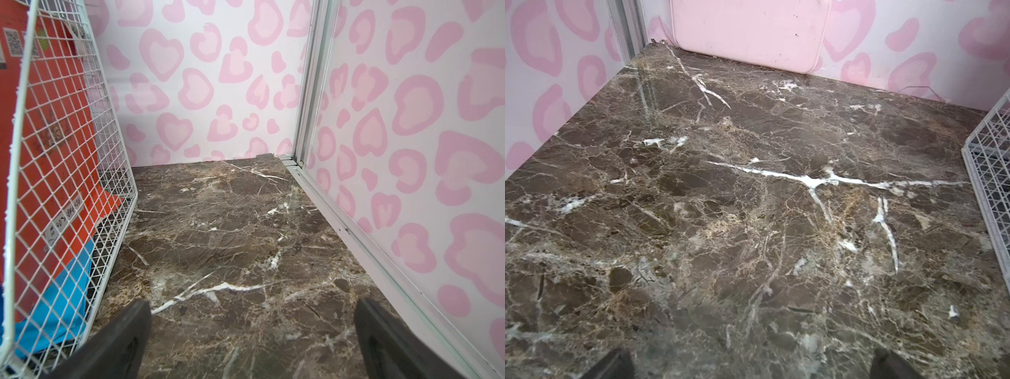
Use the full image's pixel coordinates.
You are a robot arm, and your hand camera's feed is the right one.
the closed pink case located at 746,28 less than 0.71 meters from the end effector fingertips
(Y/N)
Y.
